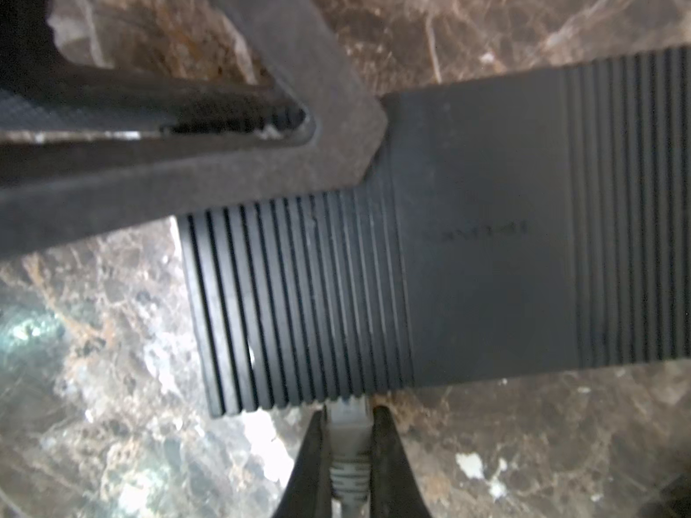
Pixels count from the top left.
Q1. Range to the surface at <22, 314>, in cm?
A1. Around 10.3 centimeters

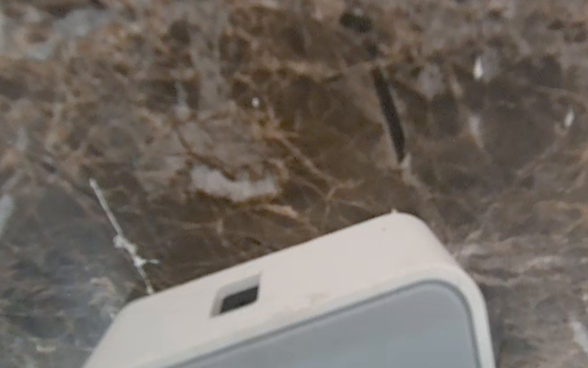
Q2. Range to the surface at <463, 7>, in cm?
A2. Around 6.9 centimeters

